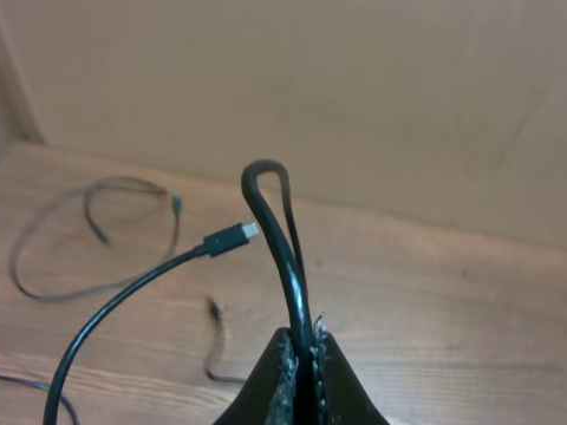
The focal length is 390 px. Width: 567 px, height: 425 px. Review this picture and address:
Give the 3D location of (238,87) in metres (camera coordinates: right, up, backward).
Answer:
(-0.070, 0.196, -0.610)

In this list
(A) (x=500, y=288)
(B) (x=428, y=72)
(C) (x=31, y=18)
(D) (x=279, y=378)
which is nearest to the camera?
(D) (x=279, y=378)

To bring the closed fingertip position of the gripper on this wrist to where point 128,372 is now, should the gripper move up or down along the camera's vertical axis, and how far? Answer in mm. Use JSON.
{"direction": "down", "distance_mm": 176}

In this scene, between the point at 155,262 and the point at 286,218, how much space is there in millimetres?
233

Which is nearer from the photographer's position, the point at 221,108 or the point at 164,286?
the point at 164,286

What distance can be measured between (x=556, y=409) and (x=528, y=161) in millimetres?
387

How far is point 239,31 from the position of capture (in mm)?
542

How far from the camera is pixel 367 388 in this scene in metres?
0.53

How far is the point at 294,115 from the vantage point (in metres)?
0.63

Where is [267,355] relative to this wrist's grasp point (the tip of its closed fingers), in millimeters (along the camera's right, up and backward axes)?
(-9, 5, 19)

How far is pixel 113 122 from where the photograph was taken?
0.70 metres

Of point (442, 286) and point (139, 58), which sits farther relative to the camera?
point (442, 286)

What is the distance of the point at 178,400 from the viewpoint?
0.50m

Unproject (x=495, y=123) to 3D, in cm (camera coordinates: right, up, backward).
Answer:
(33.3, 14.0, -57.8)

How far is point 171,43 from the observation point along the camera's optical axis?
0.57m

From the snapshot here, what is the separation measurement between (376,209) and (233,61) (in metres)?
0.38

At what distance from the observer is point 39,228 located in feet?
2.10

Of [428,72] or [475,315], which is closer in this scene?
[428,72]

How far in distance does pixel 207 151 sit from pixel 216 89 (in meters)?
0.13

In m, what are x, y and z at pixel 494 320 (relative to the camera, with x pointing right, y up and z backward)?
(0.357, -0.183, -0.623)

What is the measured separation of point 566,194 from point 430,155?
265mm

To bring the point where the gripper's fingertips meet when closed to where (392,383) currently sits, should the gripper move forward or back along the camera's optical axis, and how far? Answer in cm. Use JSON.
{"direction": "forward", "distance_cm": 44.4}

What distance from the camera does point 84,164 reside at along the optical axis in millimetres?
742

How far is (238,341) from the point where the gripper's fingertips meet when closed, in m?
0.49

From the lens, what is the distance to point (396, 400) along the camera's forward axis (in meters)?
0.52

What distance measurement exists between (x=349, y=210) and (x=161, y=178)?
14.32 inches

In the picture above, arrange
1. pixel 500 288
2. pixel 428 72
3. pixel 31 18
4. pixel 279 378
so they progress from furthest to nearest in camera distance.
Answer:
pixel 500 288 → pixel 31 18 → pixel 428 72 → pixel 279 378
